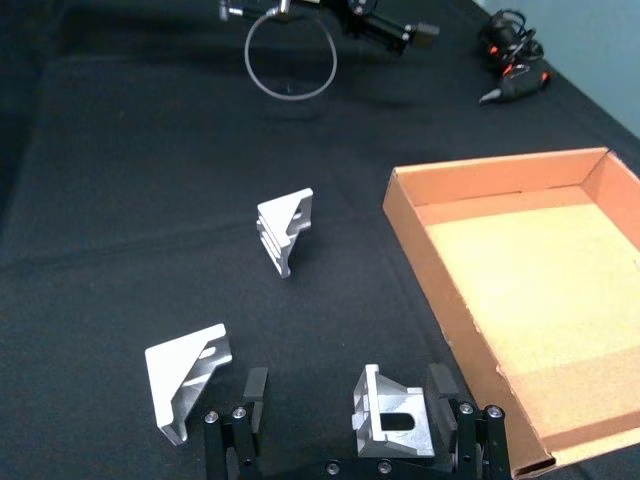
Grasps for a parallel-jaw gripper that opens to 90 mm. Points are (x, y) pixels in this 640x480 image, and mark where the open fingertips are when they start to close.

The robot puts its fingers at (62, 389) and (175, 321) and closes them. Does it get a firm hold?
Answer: No

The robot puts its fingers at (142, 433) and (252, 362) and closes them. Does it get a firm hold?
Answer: Yes

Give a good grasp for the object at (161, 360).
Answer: [[118, 408], [266, 346]]

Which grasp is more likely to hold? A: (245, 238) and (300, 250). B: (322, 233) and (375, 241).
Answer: A

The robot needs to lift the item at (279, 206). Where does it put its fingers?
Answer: [[244, 225], [307, 245]]

